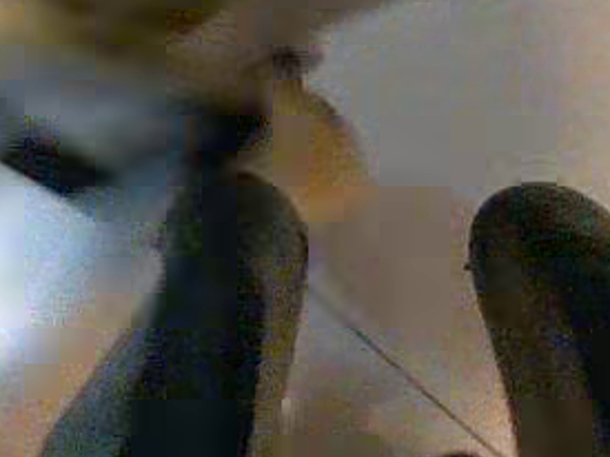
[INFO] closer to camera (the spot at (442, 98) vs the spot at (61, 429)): the spot at (61, 429)
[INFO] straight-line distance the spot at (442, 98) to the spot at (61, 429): 55.0 centimeters
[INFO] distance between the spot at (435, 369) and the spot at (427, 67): 19.8 centimeters
